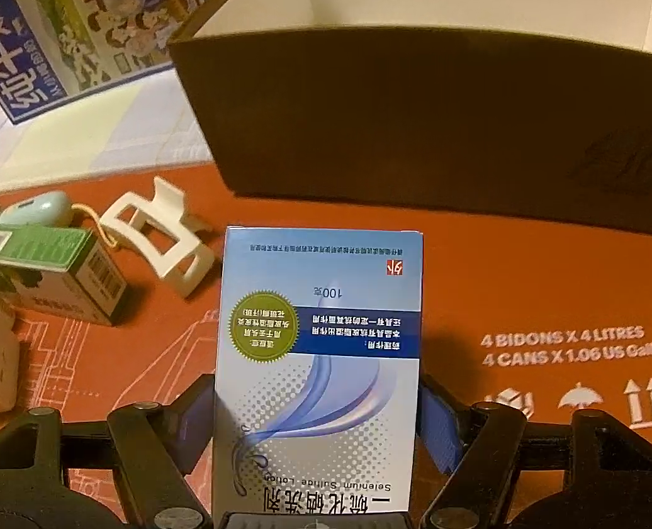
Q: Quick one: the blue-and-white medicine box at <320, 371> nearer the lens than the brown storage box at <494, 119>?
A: yes
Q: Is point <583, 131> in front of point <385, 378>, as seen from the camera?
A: no
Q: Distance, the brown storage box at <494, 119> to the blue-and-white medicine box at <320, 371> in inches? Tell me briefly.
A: Around 6.2 inches.
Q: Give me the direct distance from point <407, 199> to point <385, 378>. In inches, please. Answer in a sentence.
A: It comes to 6.9 inches.
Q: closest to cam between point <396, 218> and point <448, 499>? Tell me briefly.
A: Closer: point <448, 499>
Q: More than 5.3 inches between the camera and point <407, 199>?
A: yes
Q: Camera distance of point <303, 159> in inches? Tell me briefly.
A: 10.7 inches.
